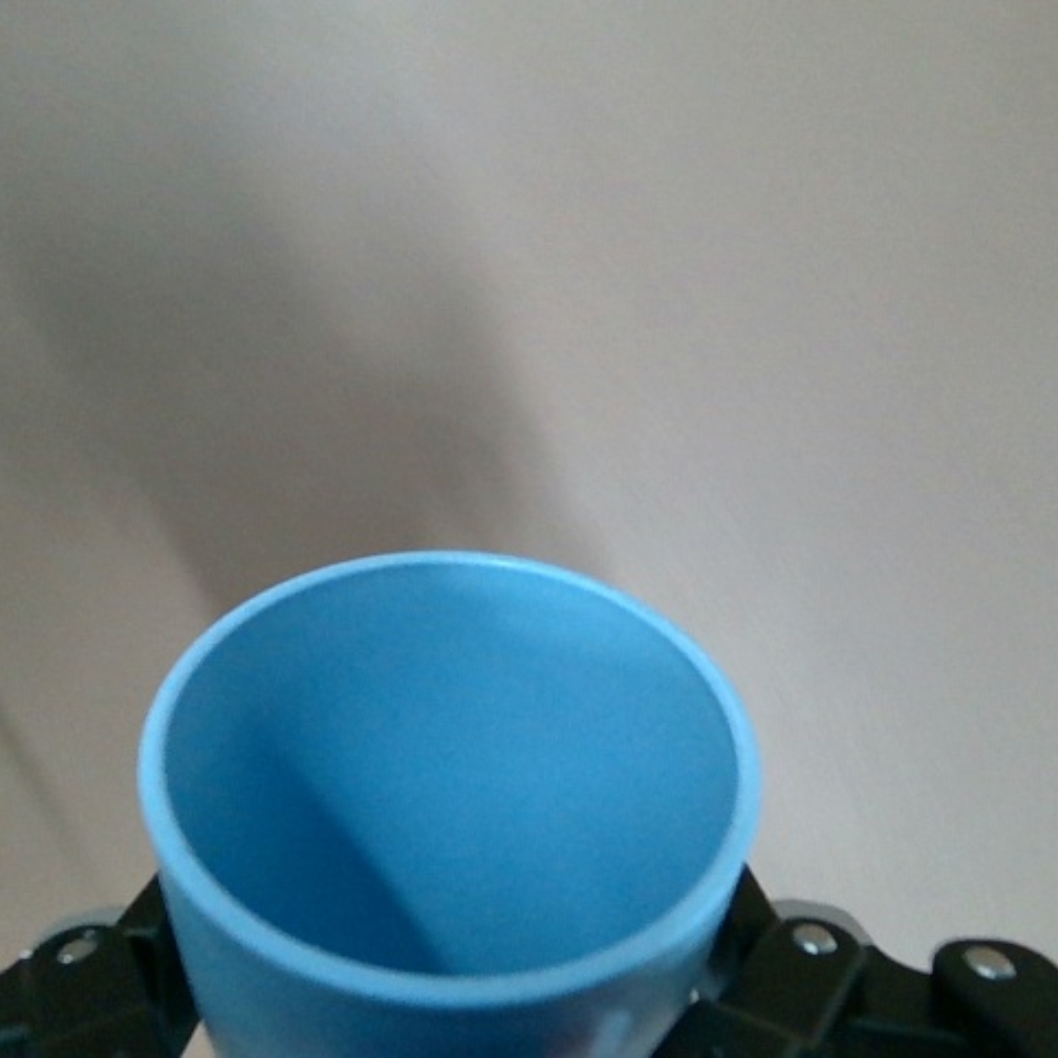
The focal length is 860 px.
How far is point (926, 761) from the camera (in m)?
0.27
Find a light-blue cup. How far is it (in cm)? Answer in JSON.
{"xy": [450, 783], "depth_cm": 15.8}
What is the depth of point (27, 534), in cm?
25.4
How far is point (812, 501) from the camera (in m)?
0.26
